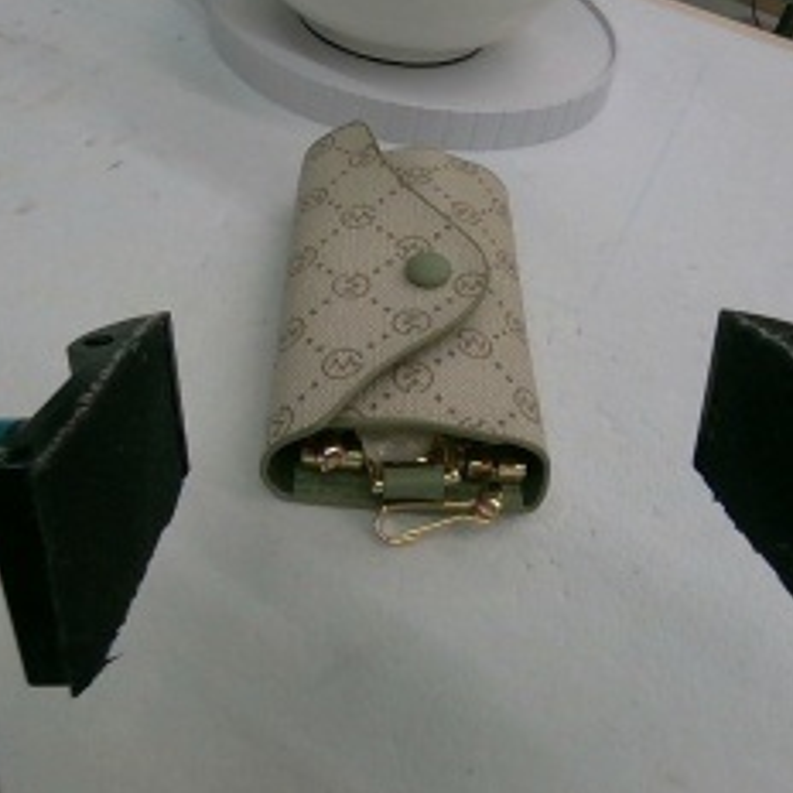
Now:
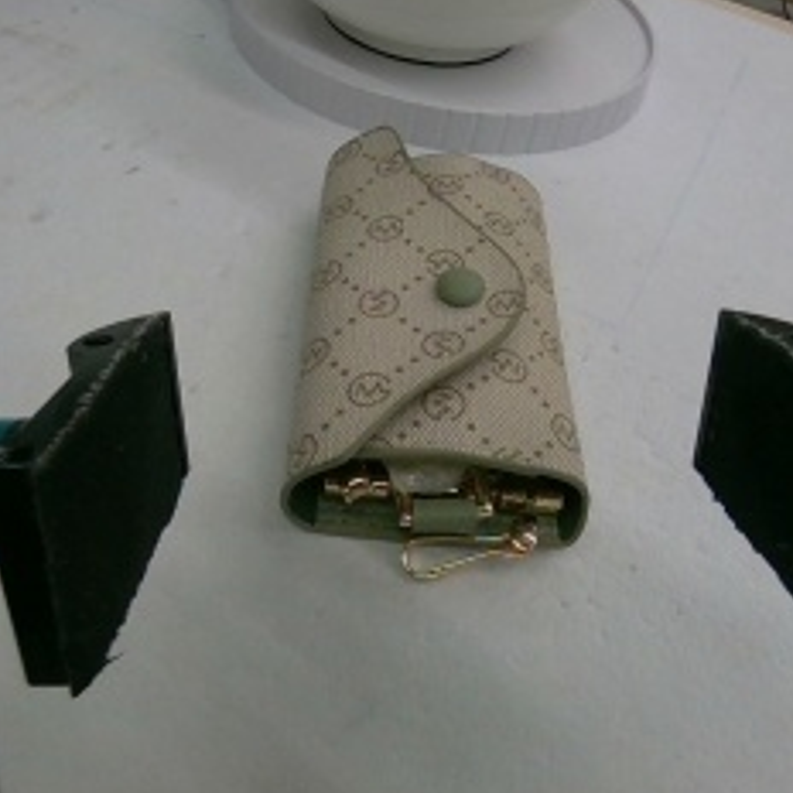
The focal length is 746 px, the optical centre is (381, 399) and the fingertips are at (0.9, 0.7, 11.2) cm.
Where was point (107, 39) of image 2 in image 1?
[89, 40]
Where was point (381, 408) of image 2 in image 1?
[353, 380]
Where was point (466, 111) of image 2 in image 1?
[436, 108]
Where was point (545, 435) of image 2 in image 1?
[507, 406]
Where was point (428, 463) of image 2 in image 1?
[398, 432]
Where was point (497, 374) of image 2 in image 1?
[462, 350]
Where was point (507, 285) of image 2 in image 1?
[472, 268]
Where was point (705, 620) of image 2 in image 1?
[660, 579]
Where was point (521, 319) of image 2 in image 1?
[485, 300]
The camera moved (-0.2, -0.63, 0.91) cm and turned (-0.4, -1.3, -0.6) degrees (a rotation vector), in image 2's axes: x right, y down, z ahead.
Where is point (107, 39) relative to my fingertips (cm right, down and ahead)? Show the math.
Match in image 1: (89, 40)
Lens distortion: small
With the camera's turn undone = (89, 40) rotated by (0.4, 1.3, 0.6) degrees = (111, 34)
Shift in y = 34 − 39 = -5 px, too small to triangulate
Depth ≈ 26.5 cm
Right of the camera = (x − centre x) × depth / focal length = (107 − 381) × 26.5 / 746 = -9.7 cm
Down from the camera = (y − centre y) × depth / focal length = (39 − 399) × 26.5 / 746 = -12.8 cm
From the fingertips = (right, down, depth) − fingertips = (-9.7, -12.8, 26.5) − (0.9, 0.7, 11.2) = (-10.6, -13.5, 15.3) cm
Between the fingers? no
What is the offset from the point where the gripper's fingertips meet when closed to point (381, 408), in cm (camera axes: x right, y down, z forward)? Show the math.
Match in image 1: (353, 380)
Lens distortion: small
With the camera's turn undone = (353, 380) rotated by (0.4, 1.3, 0.6) degrees = (370, 375)
Shift in y = 375 − 408 = -33 px
Pixels from centre = 375 − 399 = -24 px
Depth = (focal length × move down − pixels from centre × move ahead) / shift = (746 × (-0.63) − (-24) × 0.91) / (-33) = (-469.98 − (-21.84)) / (-33) = -448.14 / (-33) = 13.6 cm
Right of the camera = (x − centre x) × depth / focal length = (381 − 381) × 13.6 / 746 = 0.0 cm
Down from the camera = (y − centre y) × depth / focal length = (408 − 399) × 13.6 / 746 = 0.2 cm
From the fingertips = (right, down, depth) − fingertips = (0.0, 0.2, 13.6) − (0.9, 0.7, 11.2) = (-0.9, -0.5, 2.4) cm
Between the fingers? no
